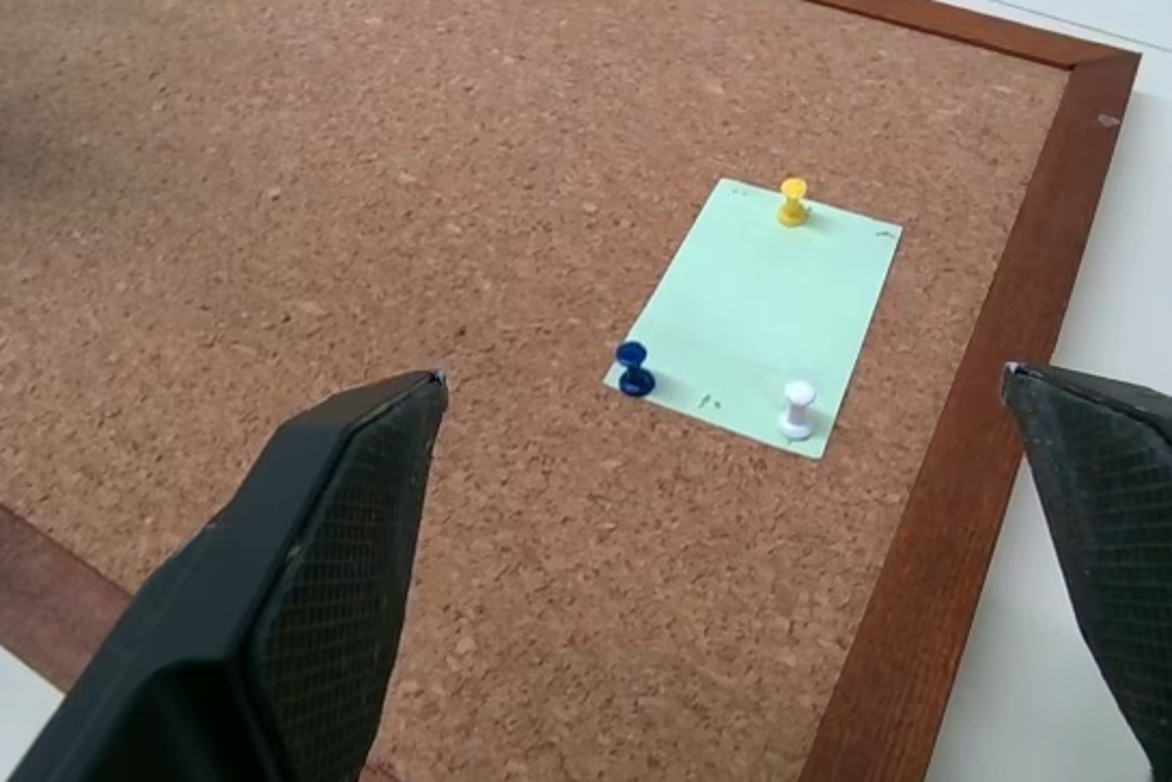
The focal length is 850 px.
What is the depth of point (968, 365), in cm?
19.1
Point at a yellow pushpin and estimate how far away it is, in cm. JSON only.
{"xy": [793, 210], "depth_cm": 21.8}
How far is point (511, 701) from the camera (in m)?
0.145
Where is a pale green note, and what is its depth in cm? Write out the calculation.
Position in the image: (761, 306)
Endpoints: (660, 283), (862, 344)
Apparent size = √((862 − 660)² + (344 − 283)²) = 211 px
Actual size ≈ 5.0 cm
Distance = focal length × actual size / apparent size = 850 × 5.0 / 211 = 20.1 cm
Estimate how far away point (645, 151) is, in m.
0.240
